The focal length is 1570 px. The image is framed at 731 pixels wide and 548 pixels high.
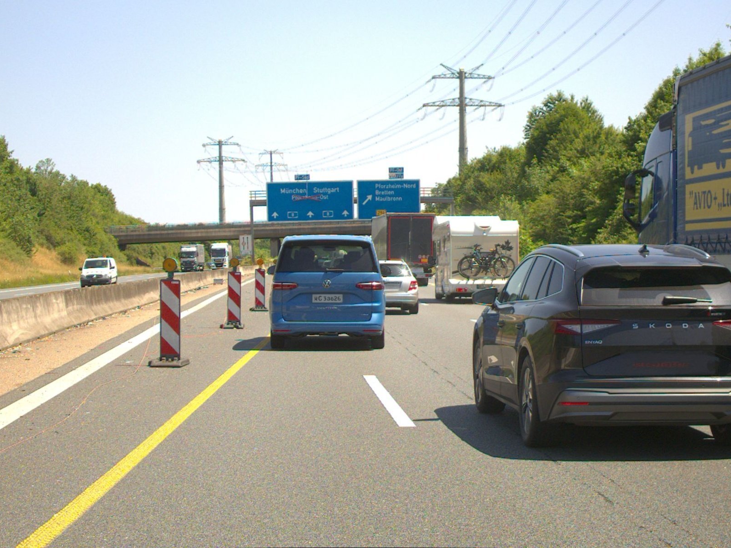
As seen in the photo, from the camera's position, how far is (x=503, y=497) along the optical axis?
10007 millimetres

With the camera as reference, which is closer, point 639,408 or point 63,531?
point 63,531

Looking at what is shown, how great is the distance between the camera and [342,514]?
30.5 ft

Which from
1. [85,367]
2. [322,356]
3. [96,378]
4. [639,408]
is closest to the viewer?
[639,408]

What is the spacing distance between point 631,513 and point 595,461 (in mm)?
2156

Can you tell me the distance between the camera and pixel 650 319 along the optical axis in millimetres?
11165

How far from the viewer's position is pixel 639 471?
1117 cm

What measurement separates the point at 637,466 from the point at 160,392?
23.8 ft

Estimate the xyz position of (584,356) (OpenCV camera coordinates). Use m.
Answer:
(1.56, 0.58, 11.17)

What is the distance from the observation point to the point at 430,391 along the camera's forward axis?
58.3 feet

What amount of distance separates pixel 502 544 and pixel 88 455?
4551 mm

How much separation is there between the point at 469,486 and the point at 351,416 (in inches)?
174

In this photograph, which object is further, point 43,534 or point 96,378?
point 96,378

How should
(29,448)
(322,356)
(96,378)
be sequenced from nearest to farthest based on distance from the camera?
1. (29,448)
2. (96,378)
3. (322,356)

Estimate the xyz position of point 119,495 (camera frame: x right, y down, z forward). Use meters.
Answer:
(-1.57, 1.40, 9.97)

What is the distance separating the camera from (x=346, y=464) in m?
11.6

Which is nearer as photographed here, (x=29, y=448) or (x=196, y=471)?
(x=196, y=471)

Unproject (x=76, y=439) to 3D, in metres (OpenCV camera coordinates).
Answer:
(-2.41, 1.37, 13.03)

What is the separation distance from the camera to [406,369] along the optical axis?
2125 cm

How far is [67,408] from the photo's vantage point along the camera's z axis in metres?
15.6

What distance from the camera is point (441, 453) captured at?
12.1 m

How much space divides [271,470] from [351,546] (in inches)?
119

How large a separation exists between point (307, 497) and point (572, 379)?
7.91 ft
